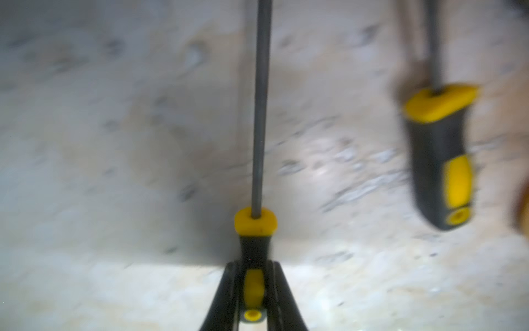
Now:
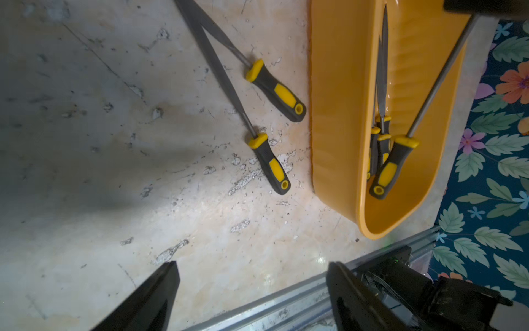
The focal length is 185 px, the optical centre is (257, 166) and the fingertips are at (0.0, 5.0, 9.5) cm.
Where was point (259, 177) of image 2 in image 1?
[392, 187]
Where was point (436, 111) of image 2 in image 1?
out of view
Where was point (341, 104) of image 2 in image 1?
out of view
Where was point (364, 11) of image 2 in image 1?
out of view
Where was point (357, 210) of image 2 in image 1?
out of view
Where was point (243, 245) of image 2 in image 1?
[333, 283]
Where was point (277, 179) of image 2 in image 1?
[447, 203]
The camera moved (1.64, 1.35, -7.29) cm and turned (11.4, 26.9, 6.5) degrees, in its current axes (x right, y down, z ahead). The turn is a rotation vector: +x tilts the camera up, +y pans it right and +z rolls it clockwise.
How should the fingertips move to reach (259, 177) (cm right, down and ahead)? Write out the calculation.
In image 1: (392, 187)
Lens distortion: small
Corrected for the turn = (392, 187) rotated by (-11.4, -26.9, -6.5) degrees = (292, 210)
Parallax in x = 292 - 259 = 33 px
Pixels from centre = 292 - 257 = 35 px
Depth = (focal length · move right - pixels from centre · move ahead) / parallax = (185 · 1.64 - 35 · (-7.29)) / 33 = (303.4 - (-255.15)) / 33 = 558.55 / 33 = 16.9 cm
Right of the camera = (x - centre x) · depth / focal length = (259 - 257) · 16.9 / 185 = 0.2 cm
Down from the camera = (y - centre y) · depth / focal length = (177 - 166) · 16.9 / 185 = 1.0 cm
Offset = (right, down, depth) - fingertips = (0.2, 1.0, 16.9) - (0.0, 5.0, 9.5) = (0.2, -4.0, 7.4) cm
Is that point where the fingertips would close? no
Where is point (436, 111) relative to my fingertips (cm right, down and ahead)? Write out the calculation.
In image 1: out of view, so can't triangulate
Estimated depth ≈ 21.2 cm
Right of the camera ≈ 20.6 cm
Down from the camera ≈ -5.9 cm
Offset = (right, down, depth) - fingertips = (20.6, -5.9, 21.2) - (0.0, 5.0, 9.5) = (20.6, -10.9, 11.7) cm
Is that point where the fingertips would close? no
